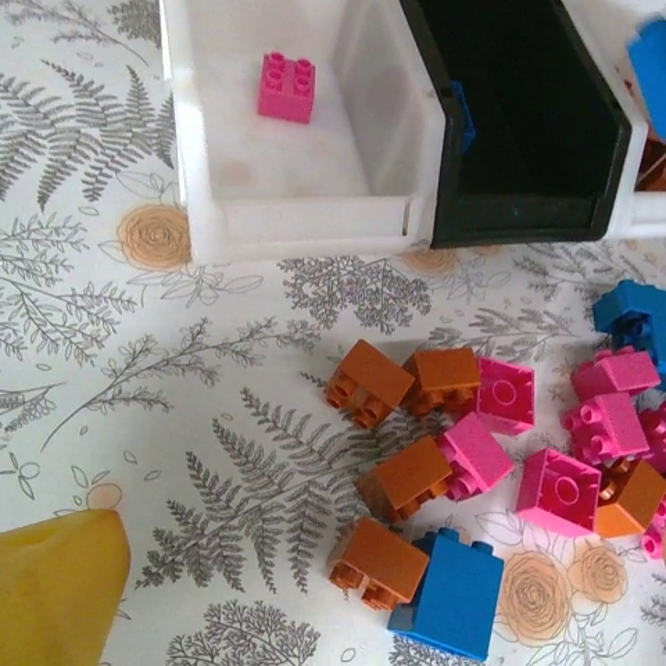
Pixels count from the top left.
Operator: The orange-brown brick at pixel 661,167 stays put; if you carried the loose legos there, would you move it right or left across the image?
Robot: right
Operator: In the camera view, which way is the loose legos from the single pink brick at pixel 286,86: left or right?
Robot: right
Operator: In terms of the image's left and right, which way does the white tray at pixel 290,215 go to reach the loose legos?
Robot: right
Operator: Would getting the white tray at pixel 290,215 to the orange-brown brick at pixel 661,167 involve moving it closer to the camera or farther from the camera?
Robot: farther
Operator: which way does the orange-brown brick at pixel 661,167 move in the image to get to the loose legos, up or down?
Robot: down
